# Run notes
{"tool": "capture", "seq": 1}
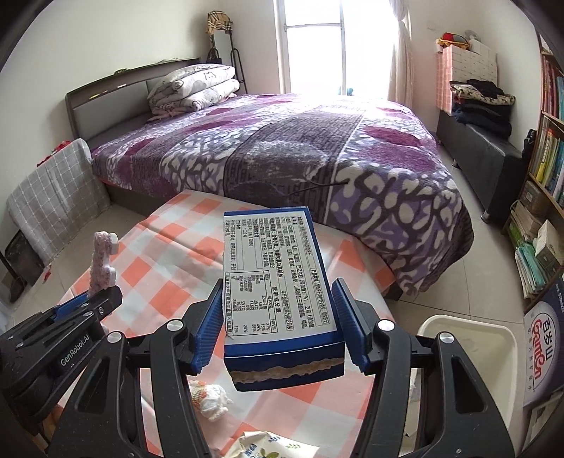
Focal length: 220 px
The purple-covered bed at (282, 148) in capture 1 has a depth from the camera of 481 mm.
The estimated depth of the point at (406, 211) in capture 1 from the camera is 350 mm.
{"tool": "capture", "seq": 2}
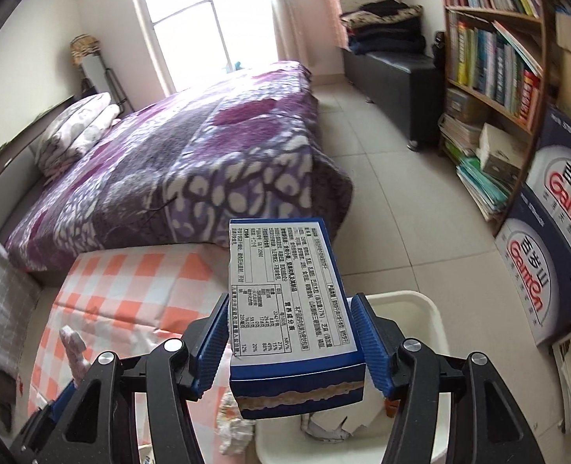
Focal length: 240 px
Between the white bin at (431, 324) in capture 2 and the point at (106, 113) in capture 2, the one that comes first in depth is the white bin at (431, 324) in capture 2.
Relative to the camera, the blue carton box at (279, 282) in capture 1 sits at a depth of 109 mm.
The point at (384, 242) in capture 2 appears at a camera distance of 650 mm.
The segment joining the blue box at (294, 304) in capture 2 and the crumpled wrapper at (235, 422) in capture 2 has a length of 188 mm.
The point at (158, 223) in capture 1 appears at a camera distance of 433 mm.
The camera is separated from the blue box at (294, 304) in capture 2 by 104 mm.
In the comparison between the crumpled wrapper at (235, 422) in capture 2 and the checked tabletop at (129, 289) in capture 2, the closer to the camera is the crumpled wrapper.
